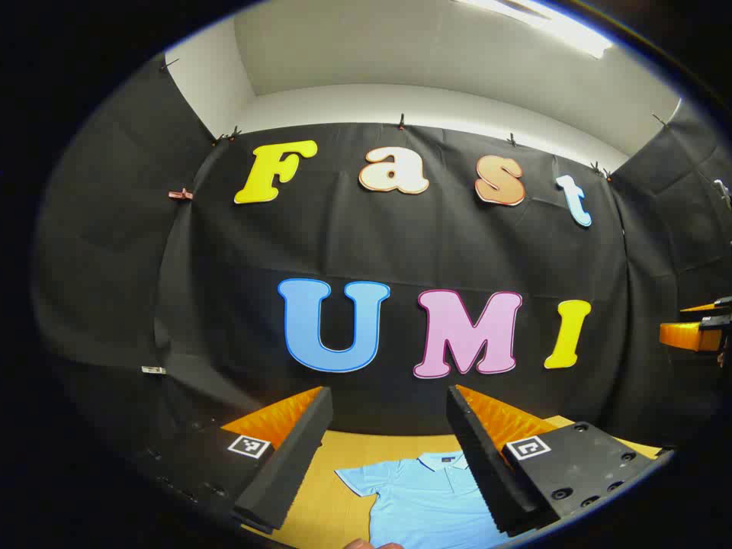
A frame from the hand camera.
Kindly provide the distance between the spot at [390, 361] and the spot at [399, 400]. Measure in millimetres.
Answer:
Around 164 millimetres, point to point.
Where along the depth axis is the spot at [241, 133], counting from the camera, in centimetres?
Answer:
The depth is 96 centimetres.
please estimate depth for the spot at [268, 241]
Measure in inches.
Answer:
Approximately 29 inches.
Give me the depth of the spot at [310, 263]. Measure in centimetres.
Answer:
Its depth is about 72 centimetres.
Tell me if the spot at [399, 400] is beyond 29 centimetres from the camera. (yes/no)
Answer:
Yes
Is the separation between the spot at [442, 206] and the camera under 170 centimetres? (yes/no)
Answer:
Yes
